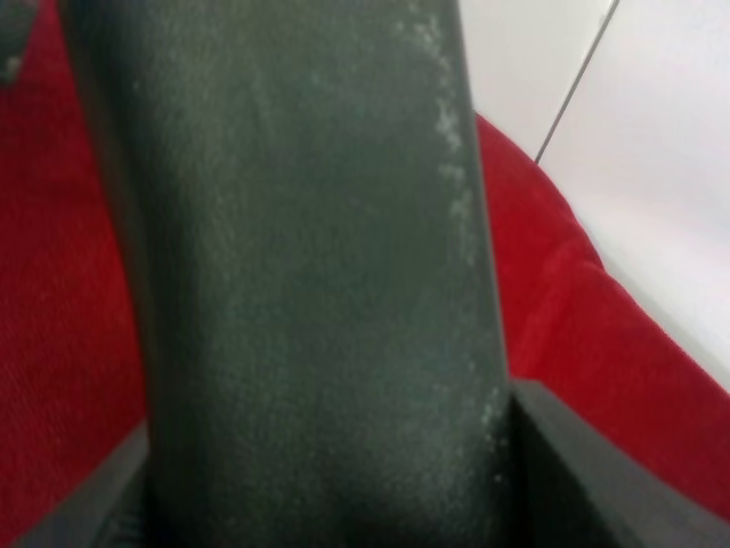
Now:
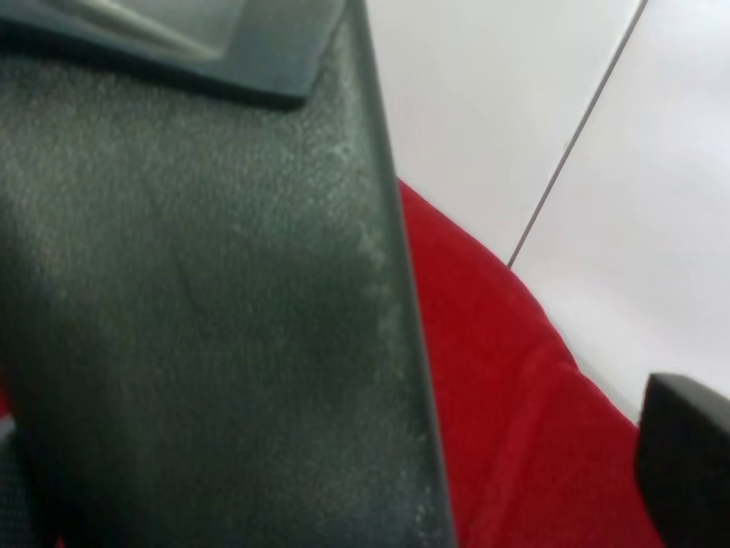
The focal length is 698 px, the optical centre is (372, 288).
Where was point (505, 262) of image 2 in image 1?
[533, 157]
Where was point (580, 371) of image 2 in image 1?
[605, 271]
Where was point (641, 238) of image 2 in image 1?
[678, 123]
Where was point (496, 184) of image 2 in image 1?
[525, 69]
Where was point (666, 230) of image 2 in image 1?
[706, 112]
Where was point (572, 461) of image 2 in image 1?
[591, 361]
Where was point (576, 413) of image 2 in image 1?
[599, 313]
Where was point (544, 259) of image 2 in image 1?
[574, 152]
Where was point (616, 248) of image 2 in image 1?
[651, 136]
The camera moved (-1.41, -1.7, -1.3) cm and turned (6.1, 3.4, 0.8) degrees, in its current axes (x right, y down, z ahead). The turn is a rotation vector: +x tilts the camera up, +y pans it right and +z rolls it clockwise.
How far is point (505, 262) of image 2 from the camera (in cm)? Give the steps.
Same point in image 1: (533, 157)
Lens distortion: small
Without the rotation = (533, 157) rotated by (-6.1, -3.4, -0.8) degrees = (487, 232)
Parallax in y = 232 − 262 = -30 px
Pixels from centre = 232 − 288 = -56 px
Depth = (focal length × move down − pixels from centre × move ahead) / parallax = (698 × (-1.7) − (-56) × (-1.3)) / (-30) = (-1186.6 − 72.8) / (-30) = -1259.4 / (-30) = 42.0 cm
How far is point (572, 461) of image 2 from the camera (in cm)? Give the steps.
Same point in image 1: (591, 361)
Lens distortion: small
Without the rotation = (591, 361) rotated by (-6.1, -3.4, -0.8) degrees = (551, 433)
Parallax in y = 433 − 461 = -28 px
Pixels from centre = 433 − 288 = 145 px
Depth = (focal length × move down − pixels from centre × move ahead) / parallax = (698 × (-1.7) − 145 × (-1.3)) / (-28) = (-1186.6 − (-188.5)) / (-28) = -998.1 / (-28) = 35.6 cm
